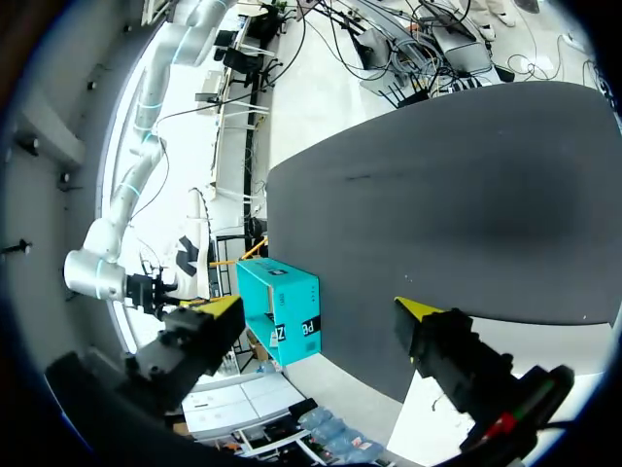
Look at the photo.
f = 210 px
Check if the point at 435,126 is closer to camera than the point at 281,346. Reply YES or NO.

YES

Check if the point at 359,287 is closer to camera than the point at 297,376. Reply YES or NO.

YES

Check if the point at 185,247 is closer to camera than the point at 337,271. Reply YES or NO.

YES

How far away from the viewer does the point at 288,350 sit? Use m.

Looks like 0.548 meters.

